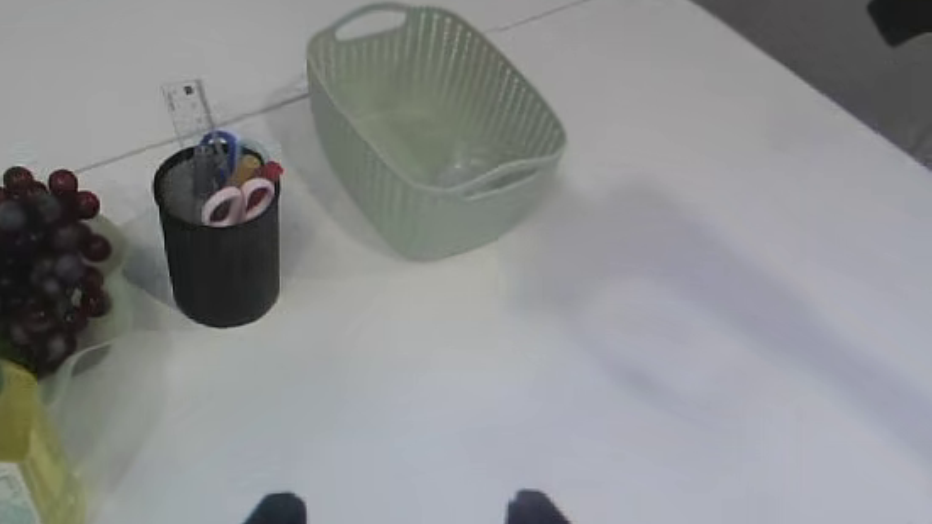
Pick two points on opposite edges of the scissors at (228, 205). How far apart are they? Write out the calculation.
Actual span ≈ 5.3 cm
Edges: (201, 215), (275, 191)
Span in pixels = √((275 - 201)² + (215 - 191)²) = 78 px
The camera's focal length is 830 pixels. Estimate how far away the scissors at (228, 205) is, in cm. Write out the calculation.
Depth = focal length · actual span / span in pixels = 830 · 5.3 / 78 = 56.4 cm
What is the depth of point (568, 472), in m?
0.56
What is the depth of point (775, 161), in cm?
78.5
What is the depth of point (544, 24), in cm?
89.1
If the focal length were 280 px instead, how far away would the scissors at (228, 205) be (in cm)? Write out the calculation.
Depth = focal length · actual span / span in pixels = 280 · 5.3 / 78 = 19.0 cm
